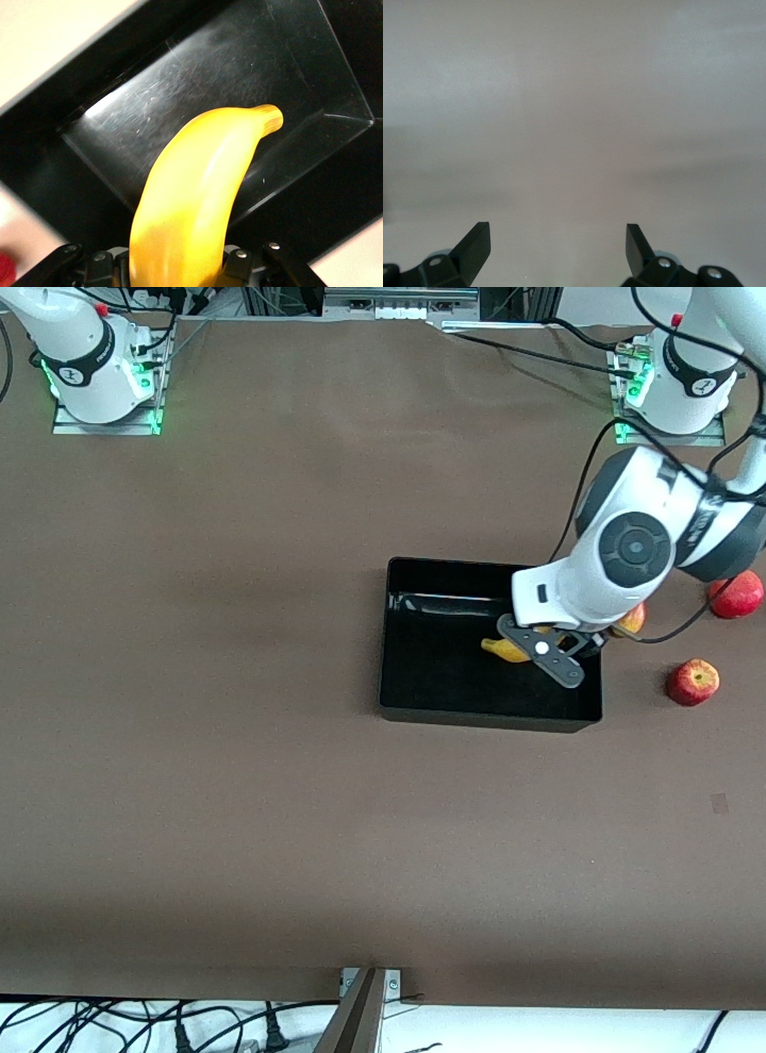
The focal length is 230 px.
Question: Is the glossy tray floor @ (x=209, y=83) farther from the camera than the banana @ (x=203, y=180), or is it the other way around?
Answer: the glossy tray floor

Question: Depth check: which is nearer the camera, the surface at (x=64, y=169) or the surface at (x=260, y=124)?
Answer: the surface at (x=260, y=124)

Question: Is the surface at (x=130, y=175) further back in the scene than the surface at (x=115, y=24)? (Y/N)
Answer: Y

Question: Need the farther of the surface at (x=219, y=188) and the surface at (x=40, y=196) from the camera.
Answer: the surface at (x=40, y=196)

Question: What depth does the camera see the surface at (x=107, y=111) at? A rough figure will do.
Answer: about 10 inches

